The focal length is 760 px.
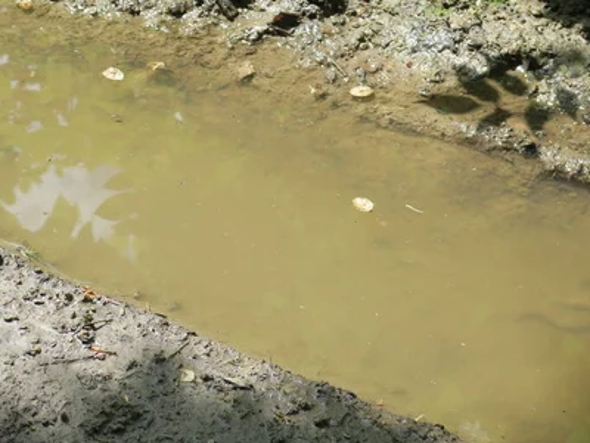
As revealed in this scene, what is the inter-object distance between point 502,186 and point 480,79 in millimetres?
825

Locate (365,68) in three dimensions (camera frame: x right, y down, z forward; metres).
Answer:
(0.42, -0.92, 4.60)

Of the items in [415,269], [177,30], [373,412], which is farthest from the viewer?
[177,30]

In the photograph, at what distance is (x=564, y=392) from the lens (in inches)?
122

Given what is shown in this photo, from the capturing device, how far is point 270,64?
15.3 ft

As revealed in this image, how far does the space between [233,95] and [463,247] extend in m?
1.66

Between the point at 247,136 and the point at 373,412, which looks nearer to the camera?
the point at 373,412

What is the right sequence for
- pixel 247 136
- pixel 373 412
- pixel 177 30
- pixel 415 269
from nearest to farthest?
pixel 373 412 → pixel 415 269 → pixel 247 136 → pixel 177 30

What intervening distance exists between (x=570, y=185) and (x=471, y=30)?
1229 mm

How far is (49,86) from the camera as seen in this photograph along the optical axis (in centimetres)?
452

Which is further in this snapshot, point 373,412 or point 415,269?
point 415,269

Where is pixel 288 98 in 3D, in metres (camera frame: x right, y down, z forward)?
(-0.04, -0.72, 4.44)

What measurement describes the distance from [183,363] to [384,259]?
114 cm

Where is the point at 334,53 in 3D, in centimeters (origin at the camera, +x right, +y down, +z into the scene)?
(24, -103, 470)

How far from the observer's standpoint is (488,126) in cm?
419

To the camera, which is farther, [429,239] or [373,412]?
[429,239]

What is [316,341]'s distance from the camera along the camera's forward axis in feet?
10.7

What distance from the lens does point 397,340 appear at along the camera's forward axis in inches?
129

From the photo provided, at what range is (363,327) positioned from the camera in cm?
332

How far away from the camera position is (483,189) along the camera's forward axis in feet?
12.9

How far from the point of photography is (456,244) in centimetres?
364

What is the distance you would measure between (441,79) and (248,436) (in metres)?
2.61

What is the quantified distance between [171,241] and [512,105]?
6.84 feet
